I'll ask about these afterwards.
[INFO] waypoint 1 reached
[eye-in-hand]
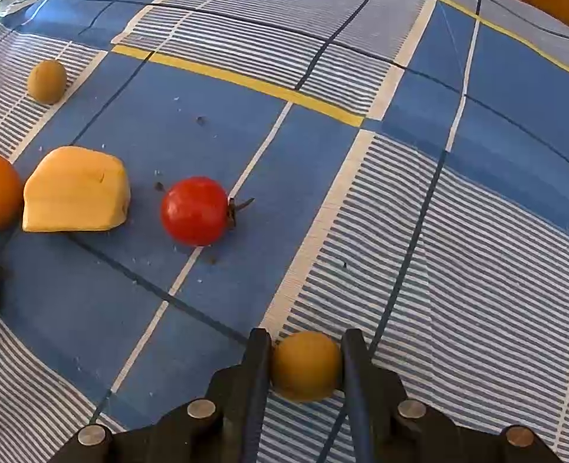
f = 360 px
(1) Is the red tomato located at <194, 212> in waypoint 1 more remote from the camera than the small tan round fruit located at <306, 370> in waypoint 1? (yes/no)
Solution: Yes.
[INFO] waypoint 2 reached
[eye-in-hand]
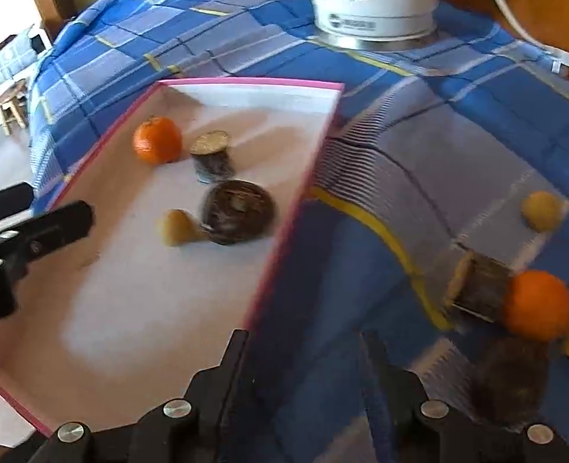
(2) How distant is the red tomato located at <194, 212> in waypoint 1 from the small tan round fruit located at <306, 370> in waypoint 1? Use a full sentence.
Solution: The small tan round fruit located at <306, 370> in waypoint 1 and the red tomato located at <194, 212> in waypoint 1 sit about 6.6 cm from each other.
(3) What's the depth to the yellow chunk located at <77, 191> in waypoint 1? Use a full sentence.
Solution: Relative to the camera, the yellow chunk located at <77, 191> in waypoint 1 sits at a depth of 12.8 cm.
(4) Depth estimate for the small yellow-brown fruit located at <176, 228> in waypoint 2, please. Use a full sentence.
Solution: The image puts the small yellow-brown fruit located at <176, 228> in waypoint 2 at a depth of 22.4 cm.
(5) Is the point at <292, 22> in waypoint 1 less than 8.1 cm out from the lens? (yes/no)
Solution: No.
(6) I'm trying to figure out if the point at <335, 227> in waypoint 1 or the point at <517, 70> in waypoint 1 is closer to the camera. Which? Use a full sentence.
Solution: Of the point at <517, 70> in waypoint 1 and the point at <335, 227> in waypoint 1, the one nearer the lens is the point at <335, 227> in waypoint 1.
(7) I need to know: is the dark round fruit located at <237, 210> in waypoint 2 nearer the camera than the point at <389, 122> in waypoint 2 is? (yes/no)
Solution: Yes.
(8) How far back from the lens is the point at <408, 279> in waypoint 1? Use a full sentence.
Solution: Seen from the camera, the point at <408, 279> in waypoint 1 lies at a depth of 13.2 cm.
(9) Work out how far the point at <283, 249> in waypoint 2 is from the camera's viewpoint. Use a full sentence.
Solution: The z-distance from the camera to the point at <283, 249> in waypoint 2 is 19.6 cm.
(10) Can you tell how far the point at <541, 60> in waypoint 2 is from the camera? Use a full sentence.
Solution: From the lens, the point at <541, 60> in waypoint 2 is about 33.8 cm away.
